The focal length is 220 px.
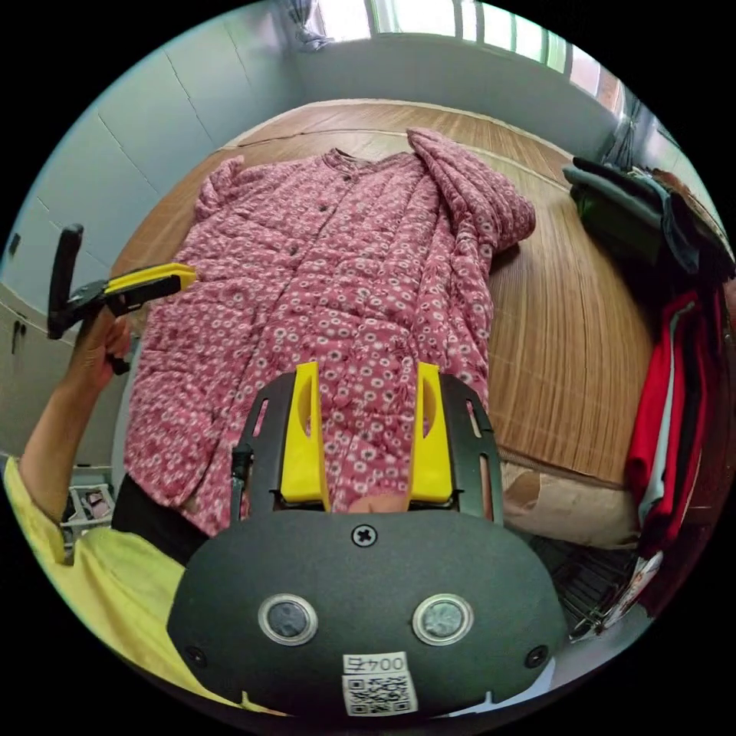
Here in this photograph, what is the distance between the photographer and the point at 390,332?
213 millimetres

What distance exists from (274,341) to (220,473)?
6.66 inches

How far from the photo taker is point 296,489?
6.0 centimetres

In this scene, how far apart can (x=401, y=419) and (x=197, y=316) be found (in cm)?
30.4

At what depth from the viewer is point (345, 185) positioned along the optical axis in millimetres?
293

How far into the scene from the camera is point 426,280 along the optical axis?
0.224 meters

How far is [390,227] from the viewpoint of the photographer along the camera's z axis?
0.253 meters

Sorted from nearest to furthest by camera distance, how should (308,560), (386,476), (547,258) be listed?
(308,560) < (386,476) < (547,258)

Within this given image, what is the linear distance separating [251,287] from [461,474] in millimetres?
293

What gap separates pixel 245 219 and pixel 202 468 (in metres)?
0.392

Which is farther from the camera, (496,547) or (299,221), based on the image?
(299,221)

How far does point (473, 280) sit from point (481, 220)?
0.098m

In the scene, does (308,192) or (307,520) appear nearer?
(307,520)

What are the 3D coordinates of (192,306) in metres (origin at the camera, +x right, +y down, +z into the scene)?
(-0.265, -0.105, 0.244)

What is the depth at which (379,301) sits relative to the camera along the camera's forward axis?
8.68 inches

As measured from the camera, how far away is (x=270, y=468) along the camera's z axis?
6.5cm

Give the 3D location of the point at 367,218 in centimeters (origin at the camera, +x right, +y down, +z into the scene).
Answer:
(-0.5, -22.4, 25.9)

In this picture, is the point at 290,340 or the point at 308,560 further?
the point at 290,340

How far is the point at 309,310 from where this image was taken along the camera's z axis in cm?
22.5

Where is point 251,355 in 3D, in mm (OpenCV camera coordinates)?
(-135, -24, 223)

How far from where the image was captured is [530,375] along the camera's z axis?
8.66 inches

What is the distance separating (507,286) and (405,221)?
0.169 meters

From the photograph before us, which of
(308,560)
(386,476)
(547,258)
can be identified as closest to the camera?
(308,560)
